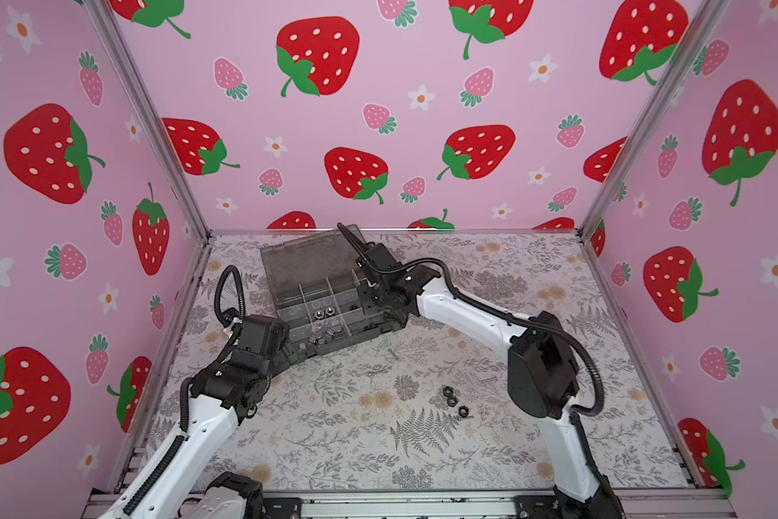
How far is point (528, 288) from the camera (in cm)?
110.2
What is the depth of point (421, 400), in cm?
90.3
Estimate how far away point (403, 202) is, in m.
1.195
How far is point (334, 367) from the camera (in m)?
0.957
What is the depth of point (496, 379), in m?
0.937
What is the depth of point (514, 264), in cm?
115.9
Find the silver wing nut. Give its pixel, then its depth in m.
(317, 340), 0.982 m
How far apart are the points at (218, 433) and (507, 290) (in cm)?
83.6
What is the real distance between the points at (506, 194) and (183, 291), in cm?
97.6
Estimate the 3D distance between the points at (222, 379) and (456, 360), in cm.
58.1
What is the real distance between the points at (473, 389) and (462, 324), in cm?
36.4
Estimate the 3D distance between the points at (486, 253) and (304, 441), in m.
0.715
